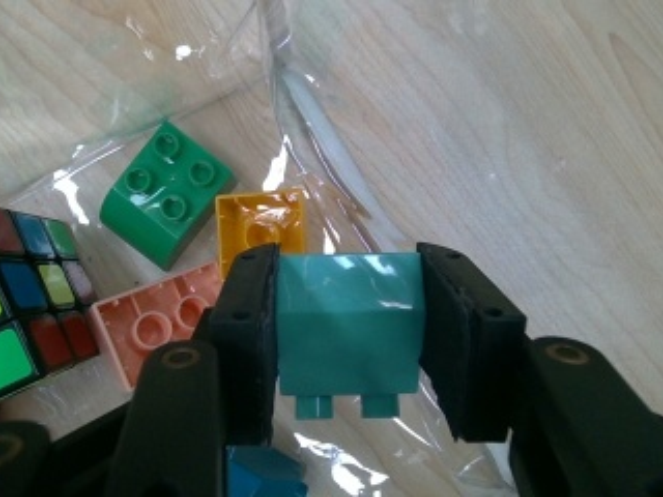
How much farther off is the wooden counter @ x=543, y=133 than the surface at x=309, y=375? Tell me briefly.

Around 10.6cm, I think.

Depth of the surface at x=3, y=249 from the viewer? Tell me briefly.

Around 12.7cm.

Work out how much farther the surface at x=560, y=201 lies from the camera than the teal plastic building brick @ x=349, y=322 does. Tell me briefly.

Close to 10.7cm.

